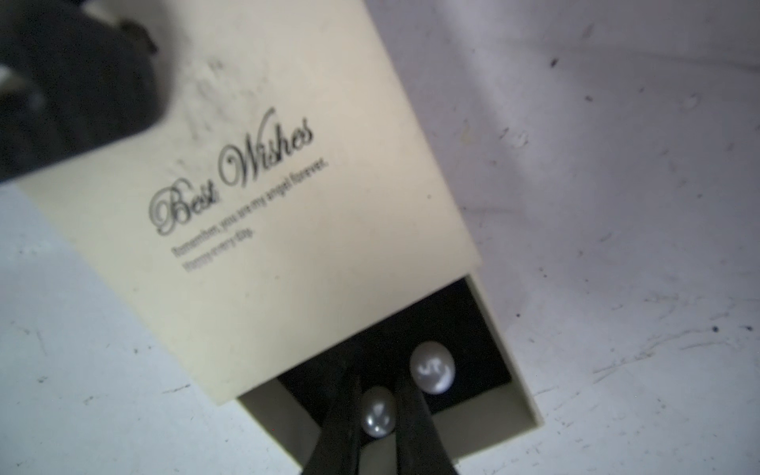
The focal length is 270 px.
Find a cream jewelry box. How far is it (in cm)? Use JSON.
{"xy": [288, 164], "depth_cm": 5.8}
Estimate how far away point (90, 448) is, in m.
0.124
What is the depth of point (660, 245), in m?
0.098
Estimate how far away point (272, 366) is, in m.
0.071
